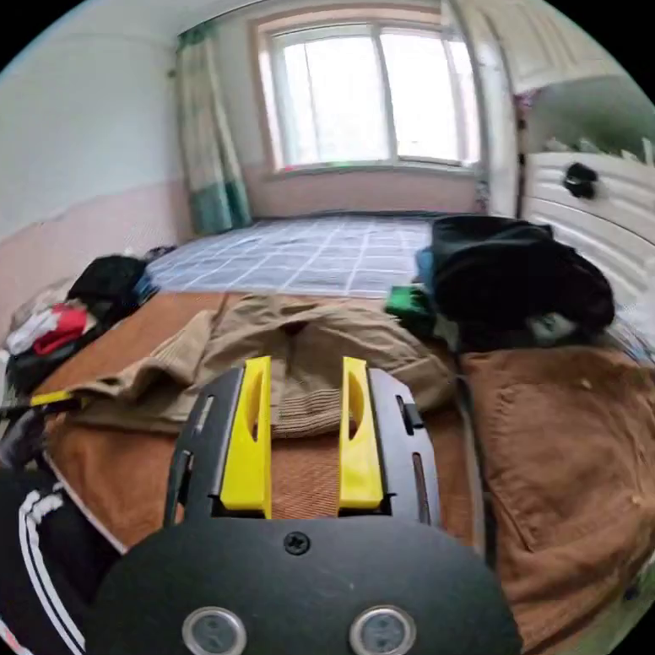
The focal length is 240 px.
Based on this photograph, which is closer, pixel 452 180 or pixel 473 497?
pixel 473 497

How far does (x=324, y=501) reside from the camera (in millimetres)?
254

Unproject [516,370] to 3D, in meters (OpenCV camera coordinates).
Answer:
(0.257, 0.048, 0.260)

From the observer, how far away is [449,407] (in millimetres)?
371

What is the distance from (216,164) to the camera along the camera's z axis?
6.405 ft

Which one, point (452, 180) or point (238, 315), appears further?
point (452, 180)

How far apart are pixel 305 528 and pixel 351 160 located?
2824 millimetres

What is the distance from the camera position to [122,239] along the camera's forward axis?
1485 millimetres

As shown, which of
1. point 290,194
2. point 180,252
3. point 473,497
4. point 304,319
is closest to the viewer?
point 473,497

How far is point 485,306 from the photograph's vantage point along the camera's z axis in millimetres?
365

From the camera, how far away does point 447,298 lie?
1.295 feet

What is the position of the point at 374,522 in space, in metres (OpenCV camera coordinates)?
(0.012, 0.045, 0.043)

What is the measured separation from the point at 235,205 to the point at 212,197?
10.36 inches

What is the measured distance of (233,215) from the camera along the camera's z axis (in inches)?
89.68

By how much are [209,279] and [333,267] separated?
56.5 centimetres

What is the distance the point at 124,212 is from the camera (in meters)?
1.455

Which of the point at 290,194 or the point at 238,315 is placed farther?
the point at 290,194

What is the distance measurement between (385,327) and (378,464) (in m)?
0.441

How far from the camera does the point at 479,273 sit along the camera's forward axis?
1.162ft

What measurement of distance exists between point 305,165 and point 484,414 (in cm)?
273.9

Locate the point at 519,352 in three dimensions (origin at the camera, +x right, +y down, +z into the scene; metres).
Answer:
(0.280, 0.025, 0.280)

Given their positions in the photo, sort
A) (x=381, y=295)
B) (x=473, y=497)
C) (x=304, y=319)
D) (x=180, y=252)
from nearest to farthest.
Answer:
(x=473, y=497)
(x=304, y=319)
(x=381, y=295)
(x=180, y=252)

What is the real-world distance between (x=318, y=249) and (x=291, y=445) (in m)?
1.139
